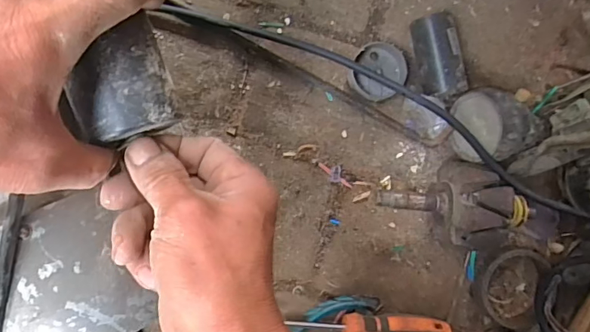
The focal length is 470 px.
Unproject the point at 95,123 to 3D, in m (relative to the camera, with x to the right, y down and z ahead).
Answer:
(-0.102, -0.022, 0.238)

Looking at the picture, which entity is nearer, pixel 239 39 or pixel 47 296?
pixel 47 296

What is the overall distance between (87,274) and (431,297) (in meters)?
0.341

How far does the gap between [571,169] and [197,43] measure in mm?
376

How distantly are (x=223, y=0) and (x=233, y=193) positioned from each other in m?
0.272

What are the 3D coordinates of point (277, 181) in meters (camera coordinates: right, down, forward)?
(-0.017, 0.015, 0.456)

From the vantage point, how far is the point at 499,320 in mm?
472

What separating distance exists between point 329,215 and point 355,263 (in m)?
0.054

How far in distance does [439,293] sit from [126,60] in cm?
38.0

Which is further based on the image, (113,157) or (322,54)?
(322,54)

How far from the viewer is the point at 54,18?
197mm

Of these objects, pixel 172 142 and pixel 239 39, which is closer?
pixel 172 142

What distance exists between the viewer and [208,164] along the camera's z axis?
267 mm

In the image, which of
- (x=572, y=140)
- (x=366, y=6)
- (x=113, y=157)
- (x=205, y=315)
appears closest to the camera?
(x=205, y=315)

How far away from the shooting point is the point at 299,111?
1.499 feet

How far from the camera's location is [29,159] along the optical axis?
0.668 feet

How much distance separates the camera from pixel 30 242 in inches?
10.22

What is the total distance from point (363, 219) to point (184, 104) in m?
0.207

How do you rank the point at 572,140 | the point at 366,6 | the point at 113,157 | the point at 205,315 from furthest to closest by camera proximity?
the point at 366,6, the point at 572,140, the point at 113,157, the point at 205,315

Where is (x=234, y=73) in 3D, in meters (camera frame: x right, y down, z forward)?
(-0.058, -0.089, 0.449)

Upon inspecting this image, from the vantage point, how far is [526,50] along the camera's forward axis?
48.3 centimetres

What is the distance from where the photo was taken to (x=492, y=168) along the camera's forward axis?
16.45 inches

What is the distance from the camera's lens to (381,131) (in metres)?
0.465
